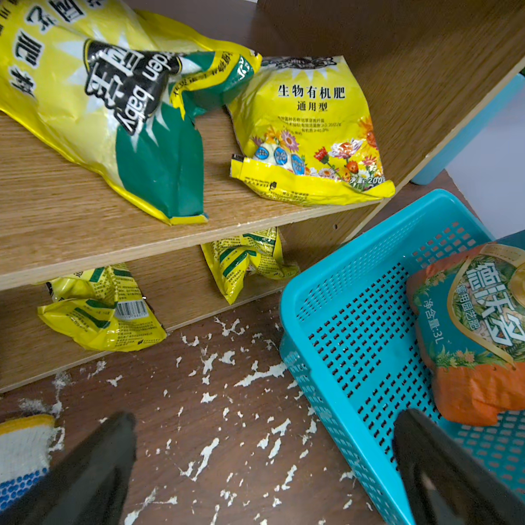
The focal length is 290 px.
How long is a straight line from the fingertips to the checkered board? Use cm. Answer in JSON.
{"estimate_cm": null}

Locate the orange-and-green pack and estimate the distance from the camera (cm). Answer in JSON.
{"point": [492, 327], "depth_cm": 30.7}

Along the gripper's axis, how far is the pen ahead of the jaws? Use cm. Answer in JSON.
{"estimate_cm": null}

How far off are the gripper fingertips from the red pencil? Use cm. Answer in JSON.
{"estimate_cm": null}

